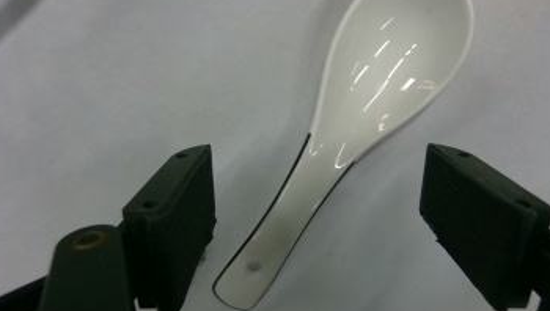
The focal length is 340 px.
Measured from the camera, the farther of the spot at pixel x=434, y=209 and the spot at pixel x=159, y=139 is the spot at pixel x=159, y=139.
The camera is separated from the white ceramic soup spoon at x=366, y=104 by 12.8 cm.
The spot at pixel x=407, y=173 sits 13.0 cm from the camera.
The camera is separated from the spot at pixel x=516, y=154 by 13.1 cm.
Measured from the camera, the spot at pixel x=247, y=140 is 12.8 cm away.
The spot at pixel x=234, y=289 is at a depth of 13.2 cm.
